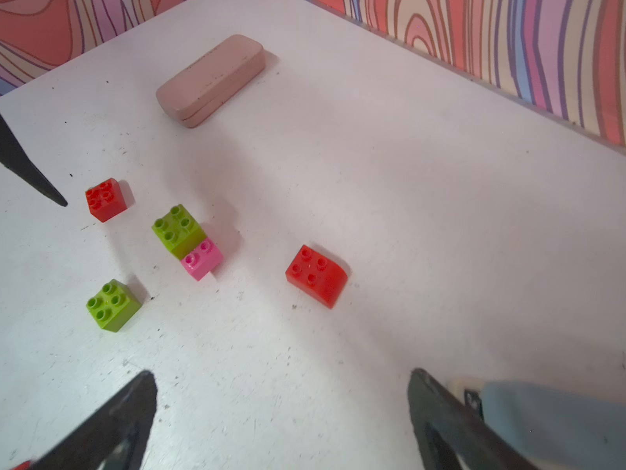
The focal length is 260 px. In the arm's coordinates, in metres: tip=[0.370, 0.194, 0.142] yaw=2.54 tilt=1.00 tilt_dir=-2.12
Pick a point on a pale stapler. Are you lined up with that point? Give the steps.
Pale stapler: pixel (571, 423)
Spot straight below the gripper: (297, 393)
Error right in the picture ≈ 0.139 m
Error up in the picture ≈ -0.012 m
Picture right, in the arm's axes = (cos(yaw), sin(yaw)) = (cos(2.54), sin(2.54)) = (-0.824, 0.566)
Picture up, in the arm's axes = (-sin(yaw), cos(yaw)) = (-0.566, -0.824)
Move = error right × picture right + error up × picture up = 0.139 × (-0.824, 0.566) + (-0.012) × (-0.566, -0.824) = (-0.108, 0.089) m
Goal = tip + move = (0.370, 0.194) + (-0.108, 0.089) = (0.262, 0.283) m
Length of the move = √((-0.108)² + 0.089²) = 0.140 m
Lined up (within 0.02 m)? 0.140 ≥ 0.02, so no
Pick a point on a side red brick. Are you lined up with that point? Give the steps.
Side red brick: pixel (105, 199)
Spot straight below the gripper: (297, 393)
Error right in the picture ≈ -0.214 m
Error up in the picture ≈ 0.176 m
Picture right, in the arm's axes = (cos(yaw), sin(yaw)) = (cos(2.54), sin(2.54)) = (-0.824, 0.566)
Picture up, in the arm's axes = (-sin(yaw), cos(yaw)) = (-0.566, -0.824)
Move = error right × picture right + error up × picture up = -0.214 × (-0.824, 0.566) + 0.176 × (-0.566, -0.824) = (0.077, -0.266) m
Goal = tip + move = (0.370, 0.194) + (0.077, -0.266) = (0.447, -0.072) m
Length of the move = √(0.077² + (-0.266)²) = 0.277 m
Lined up (within 0.02 m)? 0.277 ≥ 0.02, so no
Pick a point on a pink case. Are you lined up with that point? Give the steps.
Pink case: pixel (211, 79)
Spot straight below the gripper: (297, 393)
Error right in the picture ≈ -0.113 m
Error up in the picture ≈ 0.349 m
Picture right, in the arm's axes = (cos(yaw), sin(yaw)) = (cos(2.54), sin(2.54)) = (-0.824, 0.566)
Picture up, in the arm's axes = (-sin(yaw), cos(yaw)) = (-0.566, -0.824)
Move = error right × picture right + error up × picture up = -0.113 × (-0.824, 0.566) + 0.349 × (-0.566, -0.824) = (-0.104, -0.352) m
Goal = tip + move = (0.370, 0.194) + (-0.104, -0.352) = (0.266, -0.158) m
Length of the move = √((-0.104)² + (-0.352)²) = 0.367 m
Lined up (within 0.02 m)? 0.367 ≥ 0.02, so no
